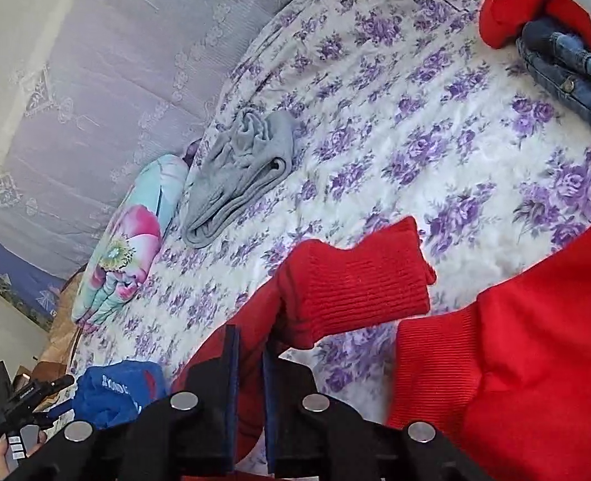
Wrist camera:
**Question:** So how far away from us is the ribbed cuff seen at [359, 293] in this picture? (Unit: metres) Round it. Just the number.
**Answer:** 0.13

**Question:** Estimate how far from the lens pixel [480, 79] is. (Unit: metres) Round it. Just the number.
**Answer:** 0.27

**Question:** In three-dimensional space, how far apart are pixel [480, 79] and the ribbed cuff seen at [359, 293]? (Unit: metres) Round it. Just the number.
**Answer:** 0.27

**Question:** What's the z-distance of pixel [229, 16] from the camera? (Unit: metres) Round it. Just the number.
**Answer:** 0.64

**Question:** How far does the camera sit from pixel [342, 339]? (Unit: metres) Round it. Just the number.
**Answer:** 0.23

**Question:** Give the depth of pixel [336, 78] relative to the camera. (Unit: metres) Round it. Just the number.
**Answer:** 0.54

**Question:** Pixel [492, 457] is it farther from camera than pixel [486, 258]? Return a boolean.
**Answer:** False

